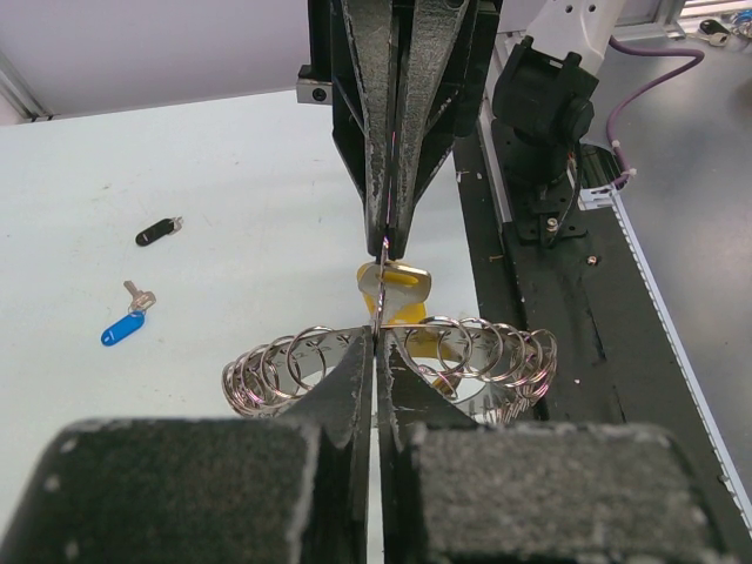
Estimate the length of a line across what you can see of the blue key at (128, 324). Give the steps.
Real span ≈ 5.2 cm
Opposite edges: (102, 343), (145, 313)
Span in the image = sqrt((145 - 102)^2 + (343 - 313)^2) = 52 px
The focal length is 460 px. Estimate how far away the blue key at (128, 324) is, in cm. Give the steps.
Distance = focal length * real span / span in the image = 460 * 5.2 / 52 = 46.0 cm
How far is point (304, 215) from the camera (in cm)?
54.0
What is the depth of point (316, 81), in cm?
19.4
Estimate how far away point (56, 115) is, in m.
0.780
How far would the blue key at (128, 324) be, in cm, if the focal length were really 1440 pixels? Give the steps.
Distance = focal length * real span / span in the image = 1440 * 5.2 / 52 = 144.0 cm
